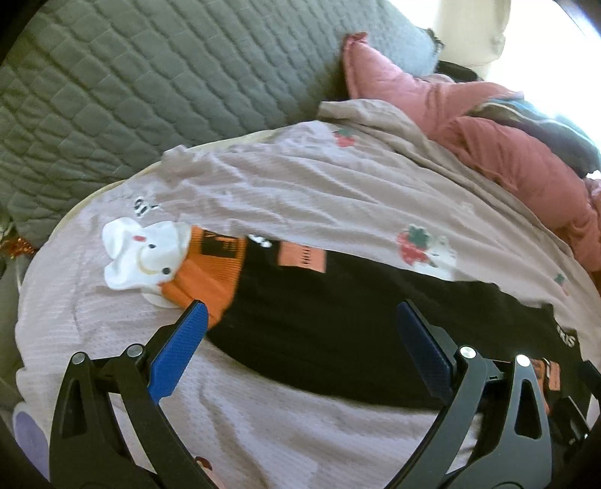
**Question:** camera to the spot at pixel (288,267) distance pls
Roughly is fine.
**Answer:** 19cm

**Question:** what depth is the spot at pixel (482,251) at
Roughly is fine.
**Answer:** 26cm

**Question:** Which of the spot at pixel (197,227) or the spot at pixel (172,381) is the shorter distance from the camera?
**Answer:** The spot at pixel (172,381)

